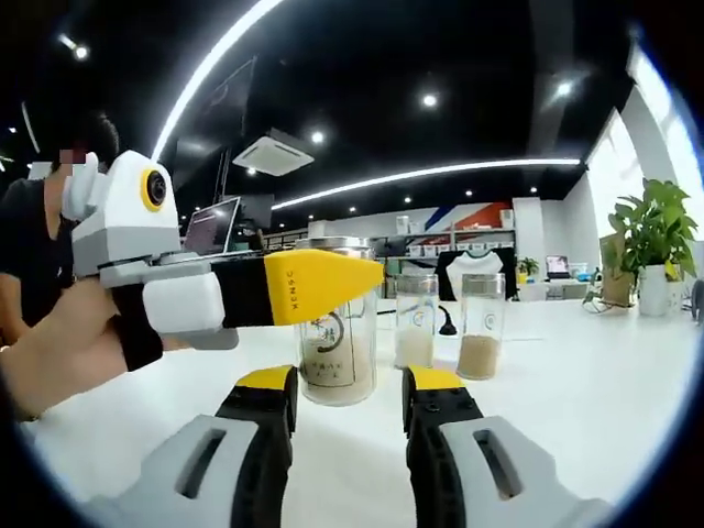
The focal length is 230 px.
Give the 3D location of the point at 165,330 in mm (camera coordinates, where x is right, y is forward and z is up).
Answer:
(-67, 62, -24)

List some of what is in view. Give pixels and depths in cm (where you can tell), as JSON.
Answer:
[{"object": "person", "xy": [39, 259]}, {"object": "laptop", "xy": [215, 226], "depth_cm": 68.3}]

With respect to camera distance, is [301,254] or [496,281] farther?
[496,281]

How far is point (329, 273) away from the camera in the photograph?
0.284 feet

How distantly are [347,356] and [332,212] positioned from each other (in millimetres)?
5632

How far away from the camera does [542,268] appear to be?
138.89 inches

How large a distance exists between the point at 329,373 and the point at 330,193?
184.14 inches

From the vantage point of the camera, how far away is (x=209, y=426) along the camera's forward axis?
4.9 centimetres

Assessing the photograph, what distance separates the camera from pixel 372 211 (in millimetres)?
5444

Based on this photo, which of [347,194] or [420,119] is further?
[347,194]

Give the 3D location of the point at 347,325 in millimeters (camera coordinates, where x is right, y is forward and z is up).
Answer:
(-1, 109, -29)

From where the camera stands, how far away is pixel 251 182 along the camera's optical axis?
4.15 metres

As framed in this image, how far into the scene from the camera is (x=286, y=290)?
0.08m

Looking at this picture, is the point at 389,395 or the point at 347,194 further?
the point at 347,194

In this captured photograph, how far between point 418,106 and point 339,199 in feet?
10.74

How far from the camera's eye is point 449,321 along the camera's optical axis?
0.42 metres

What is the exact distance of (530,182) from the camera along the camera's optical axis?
140.62 inches

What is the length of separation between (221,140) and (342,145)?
9.883ft
